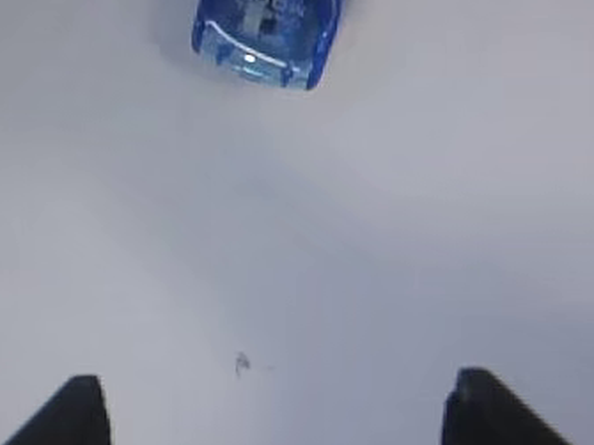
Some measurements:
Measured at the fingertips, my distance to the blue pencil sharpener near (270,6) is 0.128 m.
